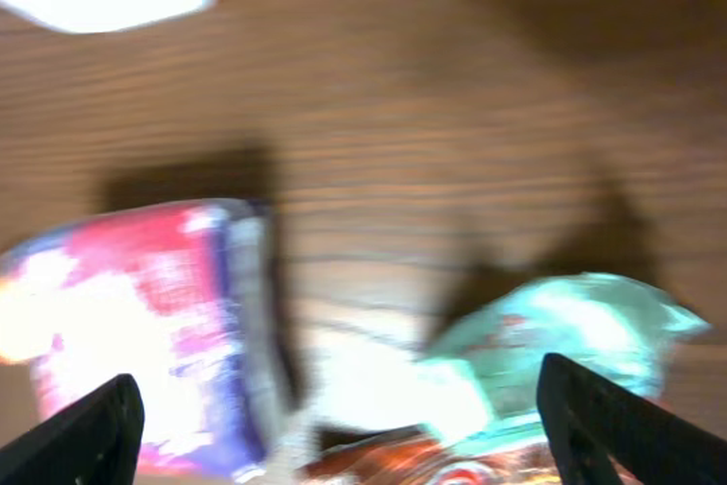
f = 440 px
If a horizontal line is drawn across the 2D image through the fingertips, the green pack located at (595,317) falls above it.
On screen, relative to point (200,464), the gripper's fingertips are higher.
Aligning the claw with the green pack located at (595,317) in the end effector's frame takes 10.4 cm right and 2.6 cm down.
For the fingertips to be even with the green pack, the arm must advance 7.0 cm.
